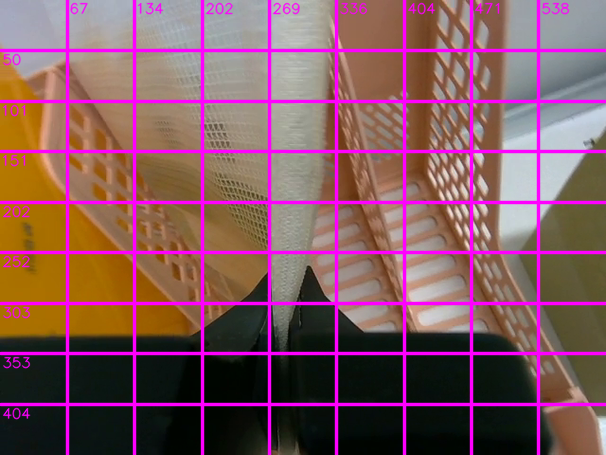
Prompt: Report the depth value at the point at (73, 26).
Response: Its depth is about 7.5 inches.

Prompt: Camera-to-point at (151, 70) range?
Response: It's roughly 7.2 inches from the lens.

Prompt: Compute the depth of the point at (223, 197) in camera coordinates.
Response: I'd say 8.4 inches.

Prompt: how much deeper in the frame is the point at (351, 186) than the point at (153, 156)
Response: About 6.2 inches further away.

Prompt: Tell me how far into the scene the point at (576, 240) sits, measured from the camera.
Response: The depth is 10.2 inches.

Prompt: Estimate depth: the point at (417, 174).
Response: That's 15.6 inches.

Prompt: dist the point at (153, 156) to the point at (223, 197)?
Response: Roughly 2.6 inches in a straight line.

